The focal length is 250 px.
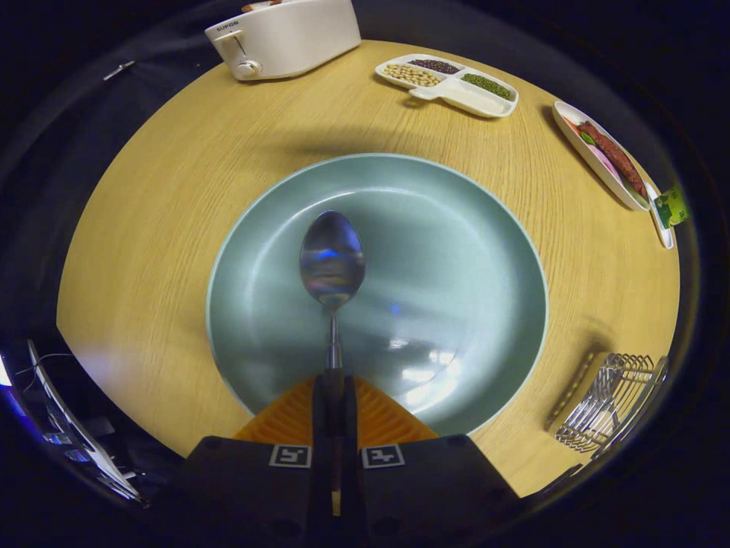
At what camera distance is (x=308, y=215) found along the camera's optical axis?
0.509ft

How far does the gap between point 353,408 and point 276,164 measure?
0.204 meters

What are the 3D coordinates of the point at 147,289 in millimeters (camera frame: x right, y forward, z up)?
(-193, 161, -14)

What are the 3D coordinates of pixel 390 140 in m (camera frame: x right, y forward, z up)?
(0.025, 0.182, 0.129)

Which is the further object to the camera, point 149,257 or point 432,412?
point 149,257

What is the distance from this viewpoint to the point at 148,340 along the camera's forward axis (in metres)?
0.152

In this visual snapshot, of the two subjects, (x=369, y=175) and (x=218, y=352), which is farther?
(x=369, y=175)

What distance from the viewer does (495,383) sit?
0.429ft

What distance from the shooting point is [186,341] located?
152 mm

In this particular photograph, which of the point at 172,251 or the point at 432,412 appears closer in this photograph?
the point at 432,412

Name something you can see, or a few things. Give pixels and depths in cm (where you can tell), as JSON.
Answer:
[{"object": "green plate", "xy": [453, 304], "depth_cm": 14.9}, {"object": "spoon", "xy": [331, 262]}, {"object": "round wooden table", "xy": [164, 228], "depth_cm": 17.2}, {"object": "wire cutlery holder", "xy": [613, 403]}]

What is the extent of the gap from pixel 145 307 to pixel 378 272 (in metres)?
0.206

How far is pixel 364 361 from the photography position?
14.3 cm

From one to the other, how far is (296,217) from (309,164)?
0.064m

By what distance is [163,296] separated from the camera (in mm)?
159

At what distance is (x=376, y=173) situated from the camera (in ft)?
0.499

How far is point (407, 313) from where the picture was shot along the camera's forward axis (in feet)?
0.488

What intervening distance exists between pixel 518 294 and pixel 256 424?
0.169 meters
